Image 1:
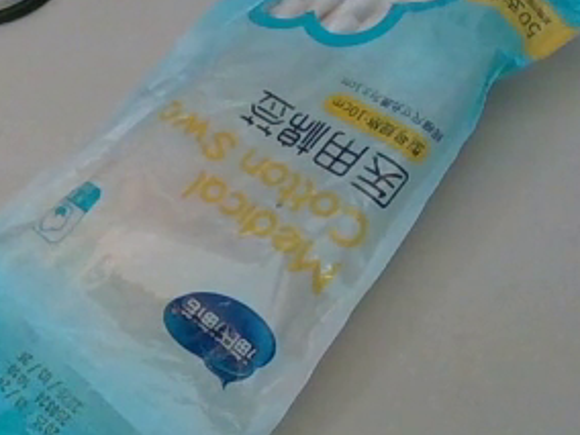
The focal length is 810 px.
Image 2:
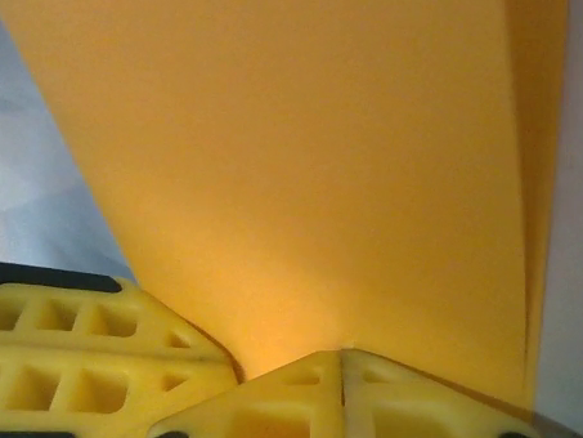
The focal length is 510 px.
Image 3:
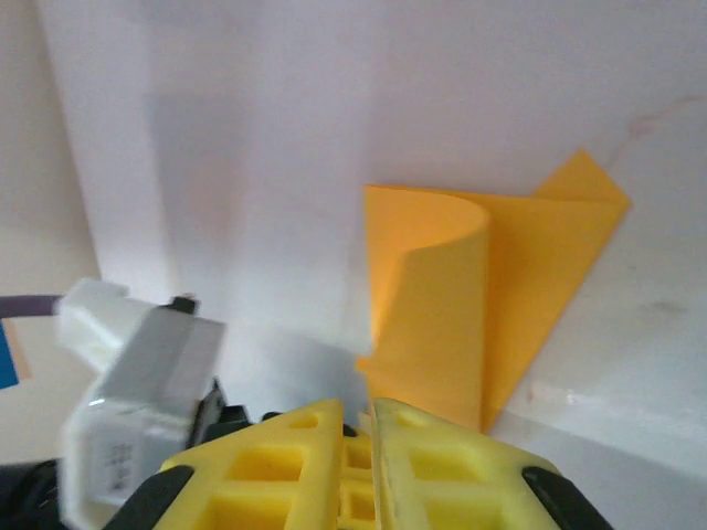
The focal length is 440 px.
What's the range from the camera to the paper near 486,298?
13.0 cm.
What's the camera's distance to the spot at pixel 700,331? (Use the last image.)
Looks like 9.1 cm.
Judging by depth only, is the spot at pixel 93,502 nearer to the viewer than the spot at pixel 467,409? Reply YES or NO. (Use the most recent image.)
YES
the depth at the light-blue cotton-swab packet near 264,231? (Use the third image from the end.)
I'd estimate 17.4 cm.
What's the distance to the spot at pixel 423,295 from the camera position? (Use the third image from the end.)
The spot at pixel 423,295 sits about 17.6 cm away.
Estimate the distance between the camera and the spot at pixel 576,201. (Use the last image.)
The spot at pixel 576,201 sits about 10.5 cm away.
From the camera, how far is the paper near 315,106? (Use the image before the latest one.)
About 7.1 cm from the camera.
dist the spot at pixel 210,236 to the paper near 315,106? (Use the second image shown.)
It comes to 4.2 cm.
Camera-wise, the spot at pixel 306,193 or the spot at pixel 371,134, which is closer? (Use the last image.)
I'd say the spot at pixel 371,134.
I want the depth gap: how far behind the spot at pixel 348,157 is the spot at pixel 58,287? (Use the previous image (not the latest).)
That's about 5.6 cm.
